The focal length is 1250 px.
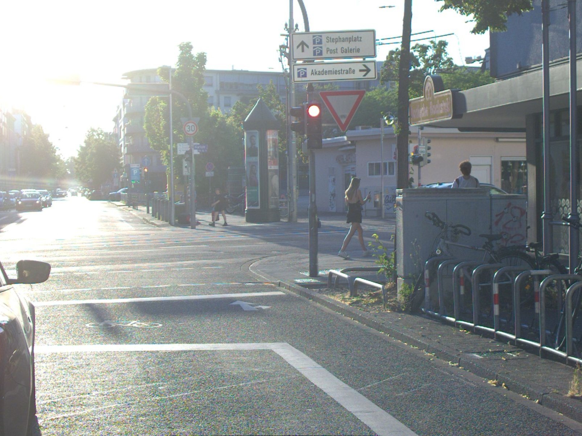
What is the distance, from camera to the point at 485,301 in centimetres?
1516

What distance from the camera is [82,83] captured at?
156 ft

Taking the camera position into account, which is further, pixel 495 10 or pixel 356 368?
pixel 495 10

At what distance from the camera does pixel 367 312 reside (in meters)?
15.6

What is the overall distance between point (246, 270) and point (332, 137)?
44.7 meters

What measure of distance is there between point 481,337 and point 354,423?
14.6 feet

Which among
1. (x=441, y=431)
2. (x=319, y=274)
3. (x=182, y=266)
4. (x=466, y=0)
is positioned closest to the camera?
(x=441, y=431)

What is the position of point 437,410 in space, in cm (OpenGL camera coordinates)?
(106, -138, -902)

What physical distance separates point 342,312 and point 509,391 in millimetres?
6492

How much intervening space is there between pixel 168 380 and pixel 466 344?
332 cm

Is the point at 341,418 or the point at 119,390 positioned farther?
the point at 119,390

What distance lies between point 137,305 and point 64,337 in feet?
12.7

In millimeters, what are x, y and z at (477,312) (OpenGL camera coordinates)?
(2153, -1086, -14429)

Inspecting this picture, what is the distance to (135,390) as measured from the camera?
9.77 meters

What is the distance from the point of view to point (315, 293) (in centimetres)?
1880

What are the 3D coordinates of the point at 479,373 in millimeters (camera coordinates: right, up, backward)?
(1647, -1348, -10900)

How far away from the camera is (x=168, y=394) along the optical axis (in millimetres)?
9571

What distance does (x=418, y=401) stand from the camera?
932 centimetres

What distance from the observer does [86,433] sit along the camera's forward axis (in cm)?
796

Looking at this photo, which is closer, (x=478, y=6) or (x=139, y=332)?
(x=139, y=332)

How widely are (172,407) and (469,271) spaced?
6.85m

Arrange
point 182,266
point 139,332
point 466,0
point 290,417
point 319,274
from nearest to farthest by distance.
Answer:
point 290,417
point 139,332
point 466,0
point 319,274
point 182,266

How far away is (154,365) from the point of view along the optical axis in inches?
441
